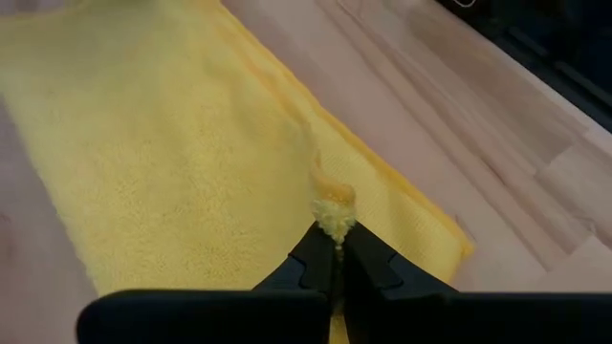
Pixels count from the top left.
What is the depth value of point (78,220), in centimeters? 17.2 centimeters.
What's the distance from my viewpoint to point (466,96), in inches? It's roughly 7.2 inches from the lens.
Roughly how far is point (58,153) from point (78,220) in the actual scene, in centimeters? It comes to 4.8 centimeters.
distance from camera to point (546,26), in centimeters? It's 17.7 centimeters away.
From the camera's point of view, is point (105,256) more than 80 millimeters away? yes
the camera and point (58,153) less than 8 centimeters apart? no
